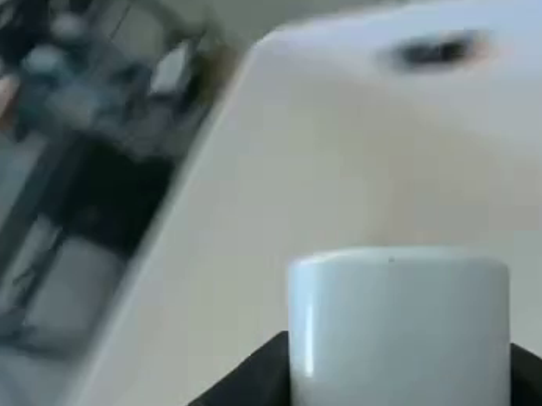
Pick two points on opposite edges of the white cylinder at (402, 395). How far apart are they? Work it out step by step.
Physical size ≈ 3.6 cm
Endpoints: (292, 395), (509, 395)
Apparent size = 509 - 292 = 217 px
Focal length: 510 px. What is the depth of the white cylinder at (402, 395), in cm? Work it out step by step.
Depth = focal length × physical size / apparent size = 510 × 3.6 / 217 = 8.5 cm
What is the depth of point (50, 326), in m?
2.643
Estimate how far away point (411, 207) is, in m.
0.486
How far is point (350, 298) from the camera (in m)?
0.080
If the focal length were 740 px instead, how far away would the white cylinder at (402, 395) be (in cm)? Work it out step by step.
Depth = focal length × physical size / apparent size = 740 × 3.6 / 217 = 12.3 cm
